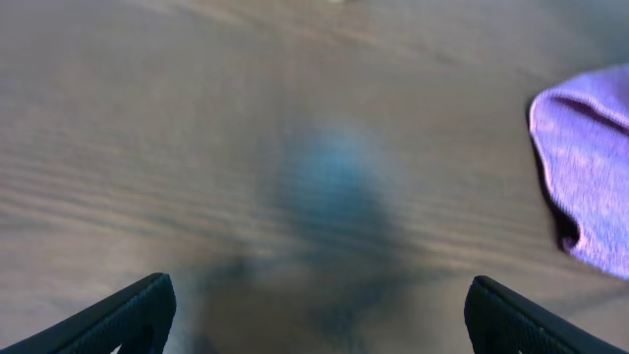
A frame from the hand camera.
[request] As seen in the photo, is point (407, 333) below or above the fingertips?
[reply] In the photo, point (407, 333) is below the fingertips.
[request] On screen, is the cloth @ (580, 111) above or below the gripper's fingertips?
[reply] The cloth @ (580, 111) appears above the gripper's fingertips in the shot.
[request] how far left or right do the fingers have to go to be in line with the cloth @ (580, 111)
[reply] Probably 22.9 cm to the right.
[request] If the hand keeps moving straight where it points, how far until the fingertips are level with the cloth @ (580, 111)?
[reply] Approx. 20.1 cm.
